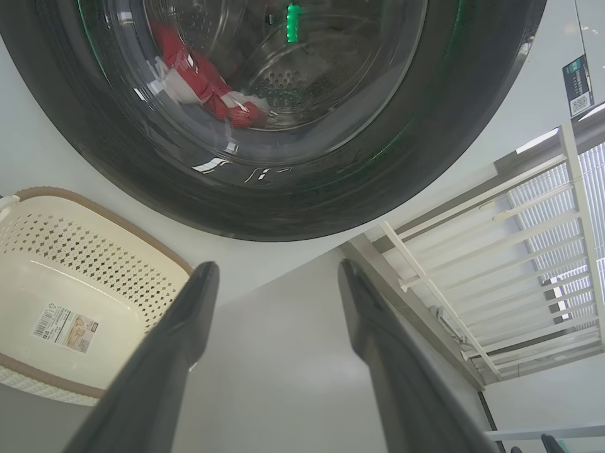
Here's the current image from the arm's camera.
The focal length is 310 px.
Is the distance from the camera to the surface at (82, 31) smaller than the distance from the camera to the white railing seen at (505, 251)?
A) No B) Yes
B)

